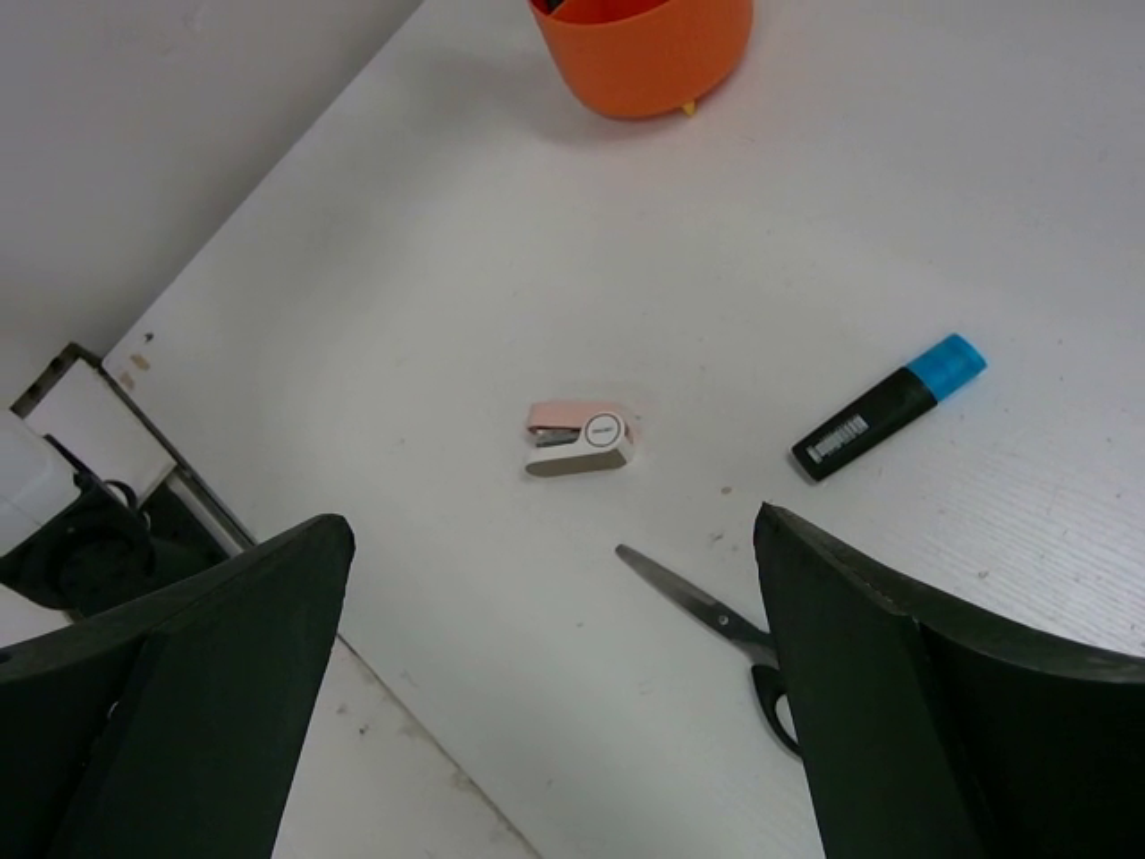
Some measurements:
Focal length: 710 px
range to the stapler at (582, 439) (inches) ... 15.9
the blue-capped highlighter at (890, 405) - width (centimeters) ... 2.6
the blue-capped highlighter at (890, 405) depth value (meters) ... 0.364
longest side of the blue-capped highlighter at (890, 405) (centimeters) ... 10.7
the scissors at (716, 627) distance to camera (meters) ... 0.361
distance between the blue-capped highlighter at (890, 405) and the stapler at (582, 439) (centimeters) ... 16.4
